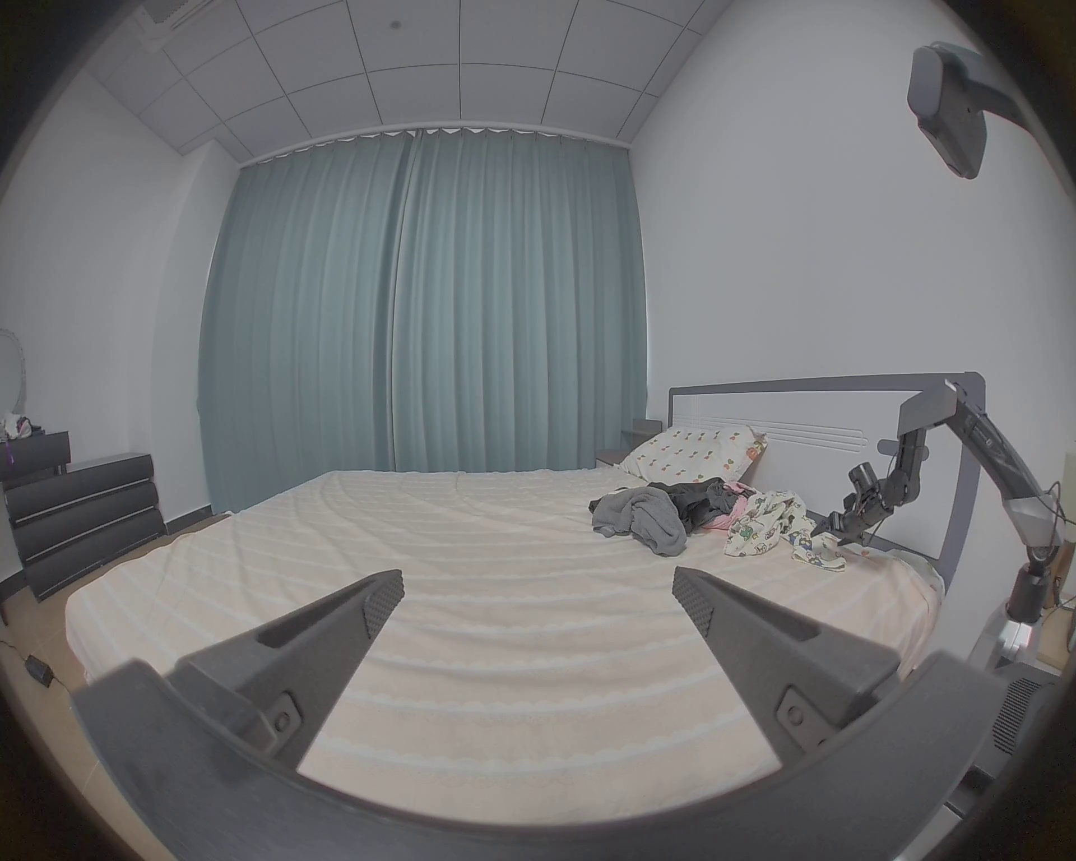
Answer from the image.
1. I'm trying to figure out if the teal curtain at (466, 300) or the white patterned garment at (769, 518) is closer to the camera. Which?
white patterned garment
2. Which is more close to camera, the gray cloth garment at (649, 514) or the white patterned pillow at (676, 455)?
gray cloth garment
